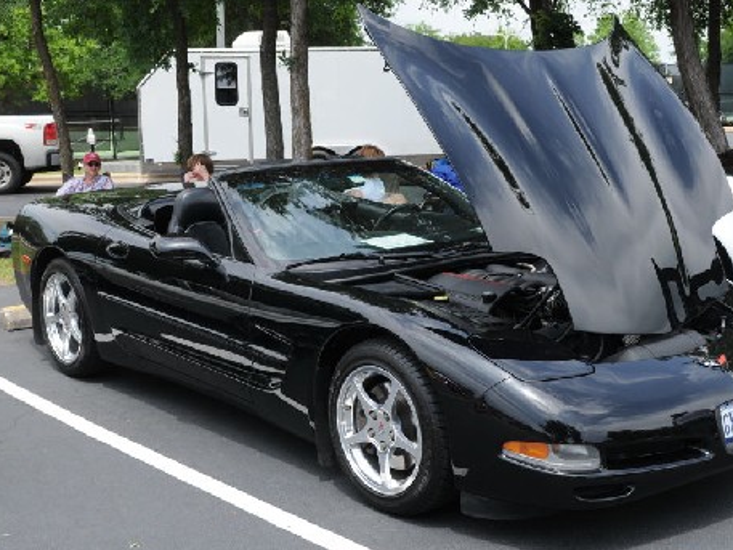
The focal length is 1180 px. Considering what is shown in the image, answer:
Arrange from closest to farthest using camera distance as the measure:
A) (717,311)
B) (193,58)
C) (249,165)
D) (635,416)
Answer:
1. (635,416)
2. (717,311)
3. (249,165)
4. (193,58)

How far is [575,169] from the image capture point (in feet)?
15.6

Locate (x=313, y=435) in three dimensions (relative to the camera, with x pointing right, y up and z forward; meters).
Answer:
(-0.22, -0.67, 4.93)

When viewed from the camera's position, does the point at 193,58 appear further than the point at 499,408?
Yes

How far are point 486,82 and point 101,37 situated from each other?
625 inches

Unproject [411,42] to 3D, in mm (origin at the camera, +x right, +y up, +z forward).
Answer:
(185, 960, 4858)

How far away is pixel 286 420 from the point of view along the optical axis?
5.05 metres

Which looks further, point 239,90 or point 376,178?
point 239,90

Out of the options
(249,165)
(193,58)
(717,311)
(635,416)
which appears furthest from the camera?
(193,58)

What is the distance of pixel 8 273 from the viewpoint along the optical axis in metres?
11.2

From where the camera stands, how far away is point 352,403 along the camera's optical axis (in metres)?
4.70

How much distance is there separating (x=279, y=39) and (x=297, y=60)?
35.2 ft

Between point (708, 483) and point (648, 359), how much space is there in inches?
31.8

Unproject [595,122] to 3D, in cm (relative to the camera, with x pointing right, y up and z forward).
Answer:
(97, 64, 495)

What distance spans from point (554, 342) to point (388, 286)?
0.82m

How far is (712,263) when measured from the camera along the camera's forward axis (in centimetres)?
506

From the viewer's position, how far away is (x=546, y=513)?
422cm

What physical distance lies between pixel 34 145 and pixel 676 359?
1965 centimetres

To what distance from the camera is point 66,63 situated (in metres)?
36.8

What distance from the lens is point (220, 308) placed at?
5.37 metres

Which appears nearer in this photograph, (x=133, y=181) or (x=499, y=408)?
(x=499, y=408)

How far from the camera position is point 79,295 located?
663 centimetres

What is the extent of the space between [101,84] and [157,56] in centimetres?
1892
